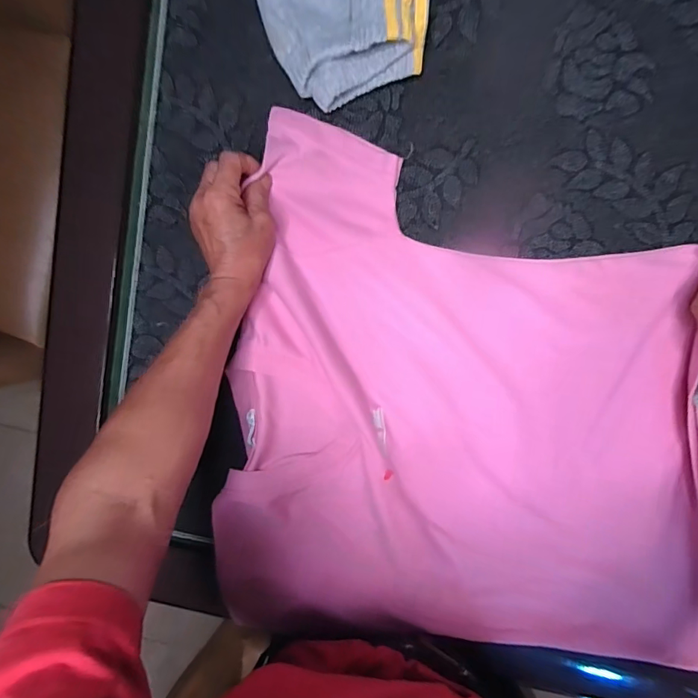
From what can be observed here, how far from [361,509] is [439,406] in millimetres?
127

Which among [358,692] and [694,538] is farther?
[694,538]

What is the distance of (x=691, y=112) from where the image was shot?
0.40m

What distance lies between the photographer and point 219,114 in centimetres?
43.1

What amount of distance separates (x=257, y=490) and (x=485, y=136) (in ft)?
1.28

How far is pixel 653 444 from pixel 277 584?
1.277 feet

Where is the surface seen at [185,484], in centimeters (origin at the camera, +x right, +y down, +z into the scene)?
(-11.8, 9.9, 30.9)

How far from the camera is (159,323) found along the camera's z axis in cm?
44.2

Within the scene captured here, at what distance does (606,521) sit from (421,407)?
21.4 centimetres

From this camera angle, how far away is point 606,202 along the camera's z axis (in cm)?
40.8

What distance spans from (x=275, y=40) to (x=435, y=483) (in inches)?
16.50

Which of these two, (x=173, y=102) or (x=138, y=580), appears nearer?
(x=138, y=580)

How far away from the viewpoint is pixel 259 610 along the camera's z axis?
1.394 feet

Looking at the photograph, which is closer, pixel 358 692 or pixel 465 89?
pixel 358 692

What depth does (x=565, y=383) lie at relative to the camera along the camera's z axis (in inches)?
16.04

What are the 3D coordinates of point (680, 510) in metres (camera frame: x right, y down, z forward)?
(0.314, 0.154, 0.398)

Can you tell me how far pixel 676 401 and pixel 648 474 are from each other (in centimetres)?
7.2

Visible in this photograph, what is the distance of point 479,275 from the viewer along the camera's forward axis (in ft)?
1.35

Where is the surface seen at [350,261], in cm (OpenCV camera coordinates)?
(0.1, -8.0, 42.4)

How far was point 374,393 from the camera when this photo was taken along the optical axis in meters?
0.42

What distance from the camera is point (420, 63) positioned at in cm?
40.1
